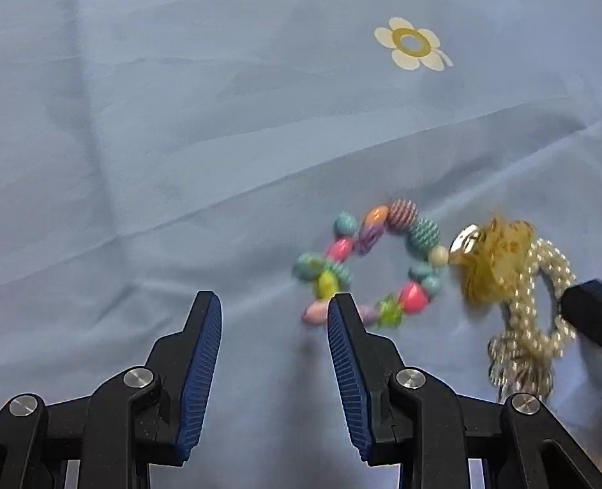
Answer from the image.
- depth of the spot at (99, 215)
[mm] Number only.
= 137
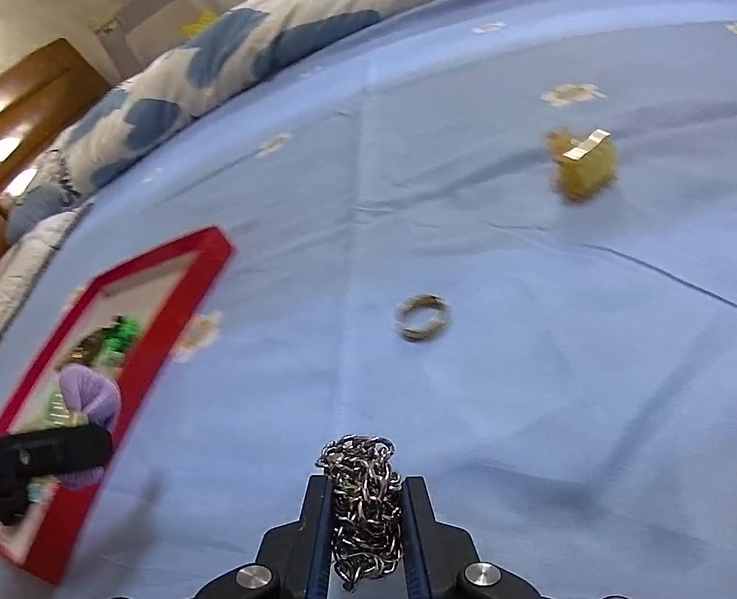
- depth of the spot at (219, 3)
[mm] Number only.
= 1413
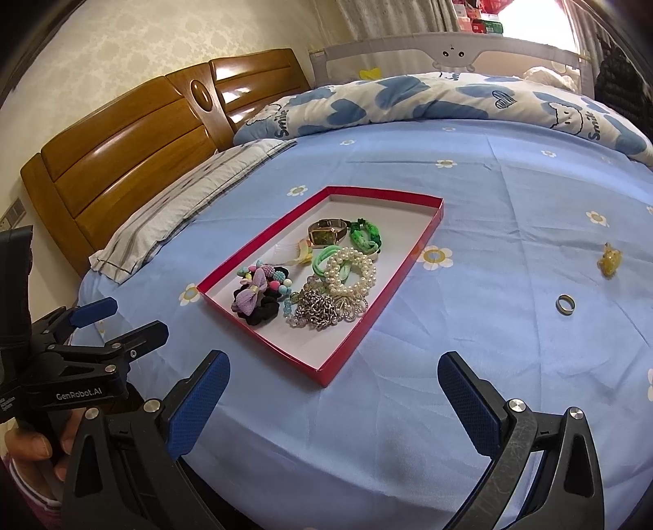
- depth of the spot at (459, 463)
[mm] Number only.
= 115
